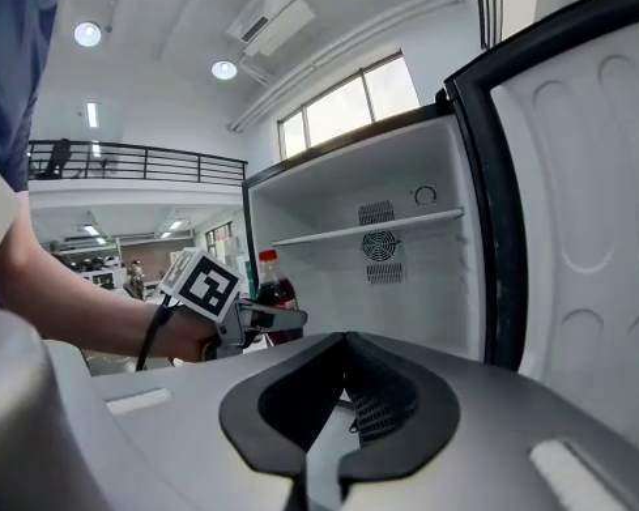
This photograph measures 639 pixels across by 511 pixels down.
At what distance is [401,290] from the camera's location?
440 millimetres

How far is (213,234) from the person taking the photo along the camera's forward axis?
18.697 feet

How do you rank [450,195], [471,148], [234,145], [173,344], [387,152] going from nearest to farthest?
[471,148]
[173,344]
[387,152]
[450,195]
[234,145]

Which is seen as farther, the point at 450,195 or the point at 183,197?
the point at 183,197

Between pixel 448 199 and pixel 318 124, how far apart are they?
4412mm

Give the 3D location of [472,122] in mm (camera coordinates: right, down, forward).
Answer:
(134, -118, 121)

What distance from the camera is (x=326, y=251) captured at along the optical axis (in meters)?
0.545

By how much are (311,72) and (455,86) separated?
15.145ft

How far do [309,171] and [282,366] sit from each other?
303 millimetres

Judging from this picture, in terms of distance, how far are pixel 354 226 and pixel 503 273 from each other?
1.242ft

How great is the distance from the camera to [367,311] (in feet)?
1.643

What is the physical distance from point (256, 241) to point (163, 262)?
6.572 metres

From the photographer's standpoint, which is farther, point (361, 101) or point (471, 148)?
point (361, 101)

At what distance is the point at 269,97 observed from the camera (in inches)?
144.04

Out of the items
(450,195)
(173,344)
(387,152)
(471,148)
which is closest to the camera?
(471,148)

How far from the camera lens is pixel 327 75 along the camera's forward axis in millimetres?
3075

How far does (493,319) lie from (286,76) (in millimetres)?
4829

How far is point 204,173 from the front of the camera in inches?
161.10

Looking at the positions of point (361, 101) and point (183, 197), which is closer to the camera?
point (361, 101)

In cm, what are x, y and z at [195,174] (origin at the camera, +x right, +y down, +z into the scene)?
(-284.1, -175.4, 391.4)

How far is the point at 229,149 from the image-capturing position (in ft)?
14.714

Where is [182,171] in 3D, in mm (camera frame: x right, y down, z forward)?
(-3059, -1753, 3714)

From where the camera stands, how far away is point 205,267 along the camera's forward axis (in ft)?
0.716
